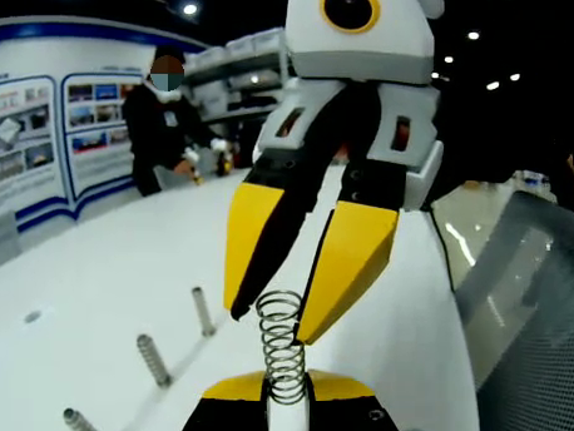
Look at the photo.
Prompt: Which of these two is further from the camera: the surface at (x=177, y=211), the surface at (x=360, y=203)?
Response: The surface at (x=177, y=211)

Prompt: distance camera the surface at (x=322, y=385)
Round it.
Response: 8 centimetres

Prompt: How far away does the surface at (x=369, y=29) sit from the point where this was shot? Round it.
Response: 10 centimetres

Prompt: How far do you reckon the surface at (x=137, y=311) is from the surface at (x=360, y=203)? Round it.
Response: 34 centimetres

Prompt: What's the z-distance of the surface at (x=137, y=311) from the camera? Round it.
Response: 30 centimetres

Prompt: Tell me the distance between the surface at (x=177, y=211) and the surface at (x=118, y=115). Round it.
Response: 194 centimetres

